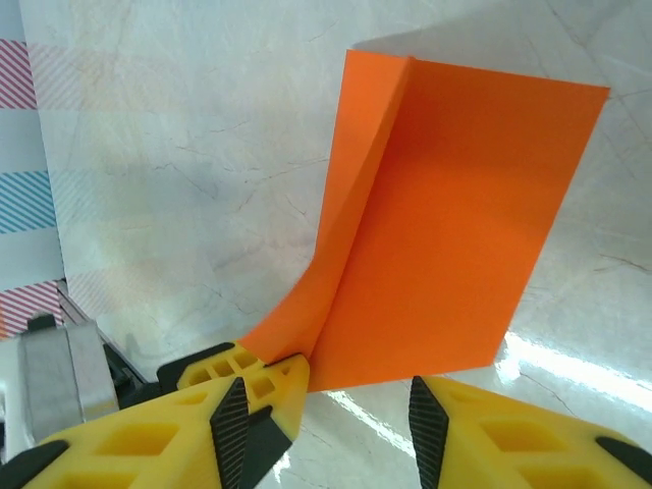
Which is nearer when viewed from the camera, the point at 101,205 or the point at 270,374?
the point at 270,374

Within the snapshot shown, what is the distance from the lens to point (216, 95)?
9.31 inches

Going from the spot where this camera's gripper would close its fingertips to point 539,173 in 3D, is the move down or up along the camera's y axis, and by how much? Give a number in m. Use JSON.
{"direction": "up", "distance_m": 0.057}

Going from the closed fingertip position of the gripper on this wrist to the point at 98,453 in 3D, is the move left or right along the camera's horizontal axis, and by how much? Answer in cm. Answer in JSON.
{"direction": "left", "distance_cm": 3.5}

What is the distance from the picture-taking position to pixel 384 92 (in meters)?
0.151

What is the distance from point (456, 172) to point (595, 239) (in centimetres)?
4.6

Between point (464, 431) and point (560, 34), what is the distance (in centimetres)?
11.3

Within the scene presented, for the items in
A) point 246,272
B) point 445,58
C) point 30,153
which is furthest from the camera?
point 30,153

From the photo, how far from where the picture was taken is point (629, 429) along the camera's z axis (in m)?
0.121

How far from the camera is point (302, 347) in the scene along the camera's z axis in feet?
0.661

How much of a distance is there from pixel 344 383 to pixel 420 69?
14.6 cm

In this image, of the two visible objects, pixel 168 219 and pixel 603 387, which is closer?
pixel 603 387

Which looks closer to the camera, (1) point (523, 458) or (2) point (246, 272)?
(1) point (523, 458)

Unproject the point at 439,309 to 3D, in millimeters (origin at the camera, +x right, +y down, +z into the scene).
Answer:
(46, 24, 155)

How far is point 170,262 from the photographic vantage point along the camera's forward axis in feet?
1.067

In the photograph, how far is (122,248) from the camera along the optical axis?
39.9 centimetres

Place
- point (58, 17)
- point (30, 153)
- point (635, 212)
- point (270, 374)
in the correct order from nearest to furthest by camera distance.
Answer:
point (635, 212), point (270, 374), point (58, 17), point (30, 153)

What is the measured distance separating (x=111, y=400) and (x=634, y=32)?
7.08 inches

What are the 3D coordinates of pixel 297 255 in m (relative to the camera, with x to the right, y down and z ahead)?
(-0.012, 0.005, 0.213)

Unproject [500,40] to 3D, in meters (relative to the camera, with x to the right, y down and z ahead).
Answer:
(0.056, -0.064, 0.124)

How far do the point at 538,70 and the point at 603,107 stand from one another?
0.070ft

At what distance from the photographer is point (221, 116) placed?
0.776 feet

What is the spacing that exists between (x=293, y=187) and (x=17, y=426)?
0.142m

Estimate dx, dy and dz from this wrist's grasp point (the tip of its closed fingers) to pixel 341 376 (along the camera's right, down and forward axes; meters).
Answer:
(0.009, 0.030, 0.107)

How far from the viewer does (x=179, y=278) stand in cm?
31.9

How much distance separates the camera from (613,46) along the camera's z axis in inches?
4.17

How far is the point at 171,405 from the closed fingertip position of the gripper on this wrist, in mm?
35
